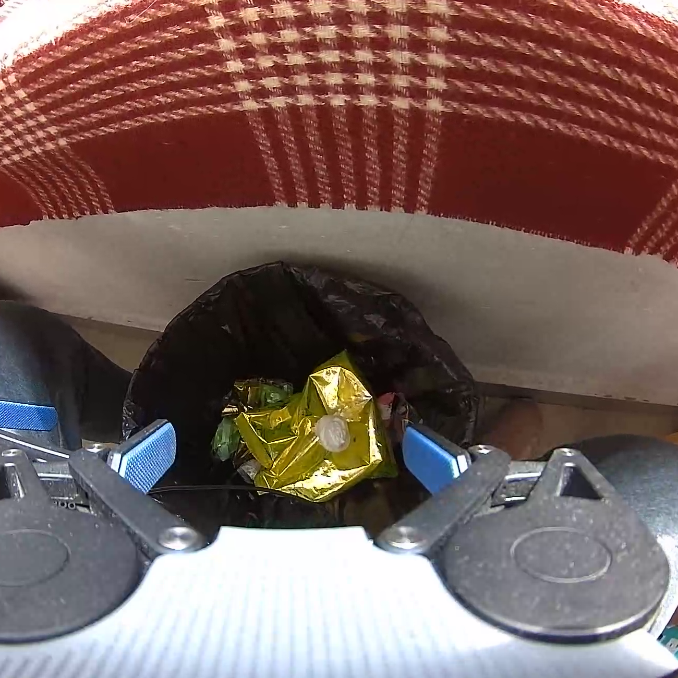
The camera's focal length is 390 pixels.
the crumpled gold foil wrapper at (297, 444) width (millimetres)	150
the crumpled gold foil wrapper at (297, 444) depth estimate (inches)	14.9
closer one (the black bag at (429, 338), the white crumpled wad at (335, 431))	black bag
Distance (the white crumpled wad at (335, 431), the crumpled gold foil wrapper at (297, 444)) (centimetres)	4.2
